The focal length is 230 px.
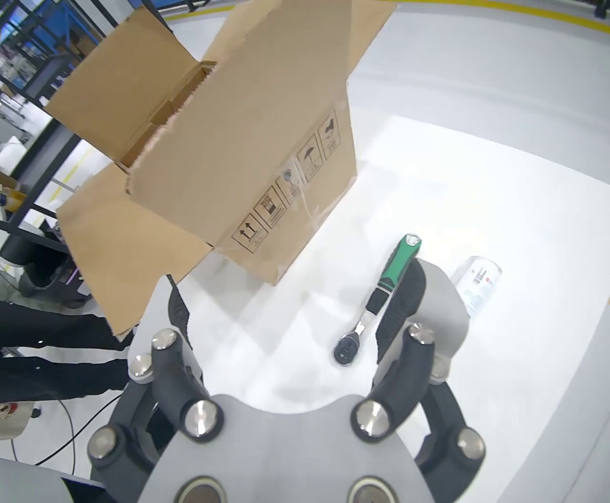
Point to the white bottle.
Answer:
(476, 286)

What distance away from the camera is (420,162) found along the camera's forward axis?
0.363m

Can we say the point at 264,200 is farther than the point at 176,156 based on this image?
Yes

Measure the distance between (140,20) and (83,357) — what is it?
67.29 inches

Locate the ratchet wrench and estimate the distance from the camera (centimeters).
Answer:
[381, 296], 30.3 centimeters

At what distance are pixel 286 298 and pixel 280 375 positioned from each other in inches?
4.20

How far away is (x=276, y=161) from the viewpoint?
0.737 feet

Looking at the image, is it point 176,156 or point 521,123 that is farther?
point 521,123

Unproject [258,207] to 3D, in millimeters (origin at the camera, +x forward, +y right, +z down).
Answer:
(244, -42, -44)

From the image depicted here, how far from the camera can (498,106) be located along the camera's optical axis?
102.5cm

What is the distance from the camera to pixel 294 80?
0.586 feet

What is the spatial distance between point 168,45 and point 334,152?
359mm

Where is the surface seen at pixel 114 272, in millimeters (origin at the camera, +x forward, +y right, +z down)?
(265, -214, 26)

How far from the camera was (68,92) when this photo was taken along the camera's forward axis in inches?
12.84

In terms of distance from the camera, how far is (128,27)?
33.5 cm

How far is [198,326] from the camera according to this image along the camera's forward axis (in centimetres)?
39.5

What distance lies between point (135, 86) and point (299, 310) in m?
0.463

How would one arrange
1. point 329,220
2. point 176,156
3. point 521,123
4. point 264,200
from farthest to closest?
point 521,123
point 329,220
point 264,200
point 176,156

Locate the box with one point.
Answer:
(228,157)

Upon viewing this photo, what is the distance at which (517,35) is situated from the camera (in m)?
1.137
